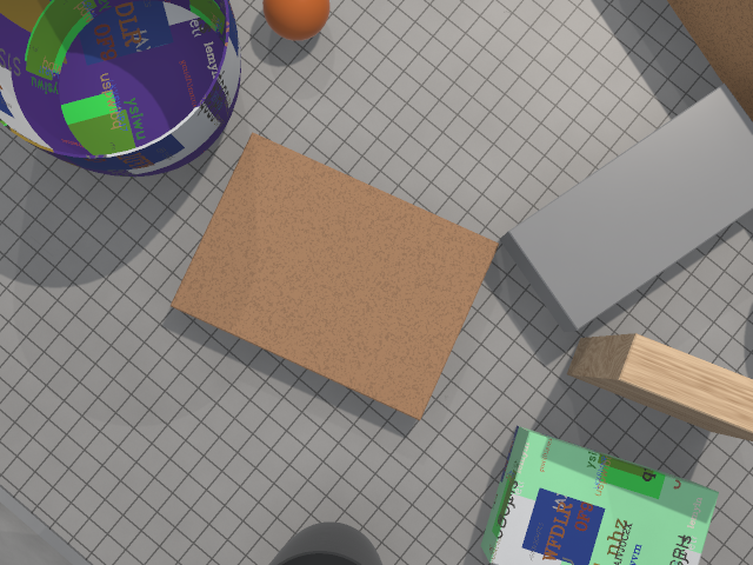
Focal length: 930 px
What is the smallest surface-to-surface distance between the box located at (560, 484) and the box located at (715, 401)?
approx. 1.3 inches

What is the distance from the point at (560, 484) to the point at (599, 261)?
approx. 5.3 inches

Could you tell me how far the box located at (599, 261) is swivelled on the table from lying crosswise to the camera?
approx. 34 deg

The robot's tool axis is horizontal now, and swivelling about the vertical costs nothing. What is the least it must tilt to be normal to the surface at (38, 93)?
approx. 12 deg

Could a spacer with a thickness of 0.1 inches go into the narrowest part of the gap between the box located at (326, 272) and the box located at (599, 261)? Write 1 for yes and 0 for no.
1

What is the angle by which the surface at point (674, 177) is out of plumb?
approx. 90 deg

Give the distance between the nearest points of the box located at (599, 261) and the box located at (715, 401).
approx. 0.4 inches

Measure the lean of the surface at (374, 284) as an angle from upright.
approx. 90 deg

